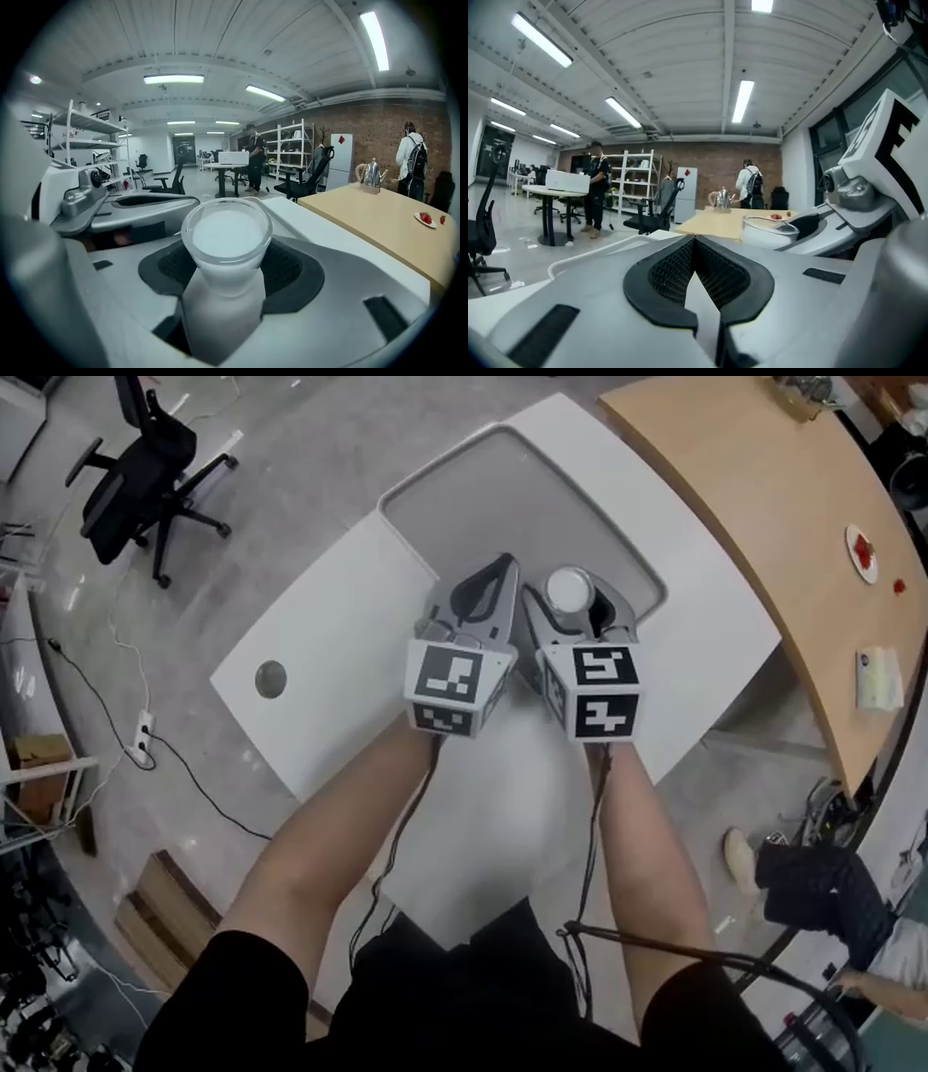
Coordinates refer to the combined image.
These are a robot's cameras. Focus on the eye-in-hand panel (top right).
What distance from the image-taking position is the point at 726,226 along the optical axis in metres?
0.66

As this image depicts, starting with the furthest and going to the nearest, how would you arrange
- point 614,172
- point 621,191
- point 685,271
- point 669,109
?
point 614,172 → point 621,191 → point 669,109 → point 685,271

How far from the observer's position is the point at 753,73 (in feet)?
4.85

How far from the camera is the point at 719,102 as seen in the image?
2331mm

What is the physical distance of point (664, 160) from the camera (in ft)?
12.39

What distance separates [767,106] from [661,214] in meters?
2.97

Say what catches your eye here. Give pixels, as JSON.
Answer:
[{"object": "cup", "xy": [770, 229]}]

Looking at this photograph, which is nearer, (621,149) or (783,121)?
(783,121)

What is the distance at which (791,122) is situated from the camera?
2.53 metres

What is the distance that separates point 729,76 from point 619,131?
11.430 ft

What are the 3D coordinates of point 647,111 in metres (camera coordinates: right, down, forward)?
(-1.220, -1.745, 2.559)

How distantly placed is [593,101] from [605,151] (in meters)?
2.45

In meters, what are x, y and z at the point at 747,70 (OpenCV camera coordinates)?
(0.810, -1.768, 1.420)

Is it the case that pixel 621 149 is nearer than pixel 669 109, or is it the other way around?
pixel 669 109

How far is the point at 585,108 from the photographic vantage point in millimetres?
2213

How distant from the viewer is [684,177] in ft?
10.18

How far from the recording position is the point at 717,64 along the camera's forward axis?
1384 mm

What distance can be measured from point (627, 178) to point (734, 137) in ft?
11.31
